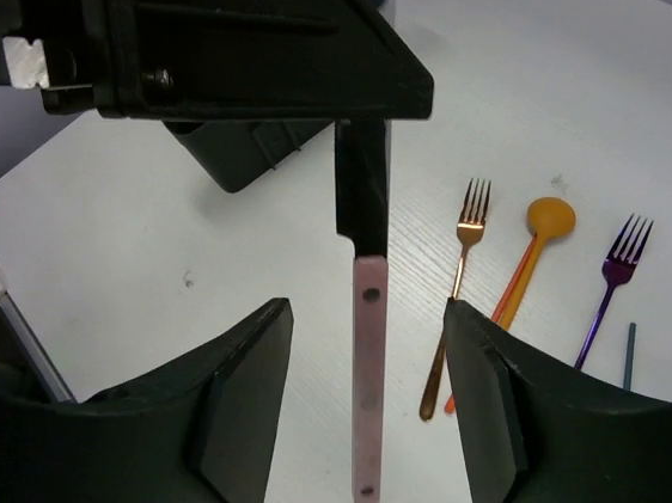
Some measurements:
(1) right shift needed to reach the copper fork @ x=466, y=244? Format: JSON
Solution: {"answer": true}
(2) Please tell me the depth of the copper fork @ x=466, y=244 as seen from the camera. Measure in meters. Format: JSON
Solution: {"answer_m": 0.416}
